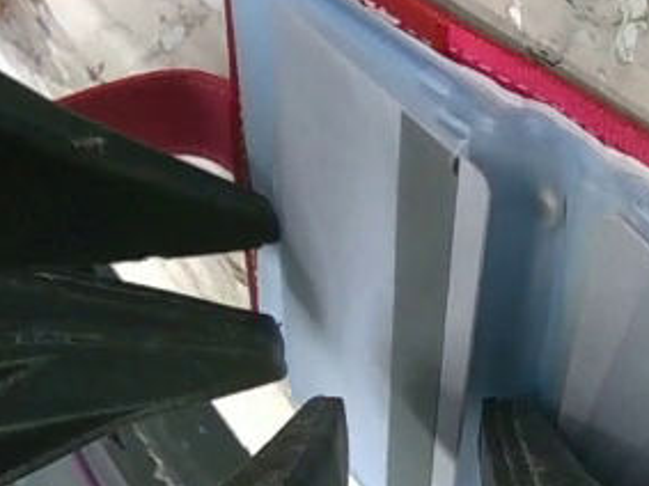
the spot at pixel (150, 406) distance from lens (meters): 0.172
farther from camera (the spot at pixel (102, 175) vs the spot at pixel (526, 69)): spot at pixel (102, 175)
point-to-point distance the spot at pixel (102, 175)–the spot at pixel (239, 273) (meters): 0.070
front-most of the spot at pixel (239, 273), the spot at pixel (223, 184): spot at pixel (223, 184)
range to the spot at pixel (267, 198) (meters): 0.179
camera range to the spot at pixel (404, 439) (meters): 0.164
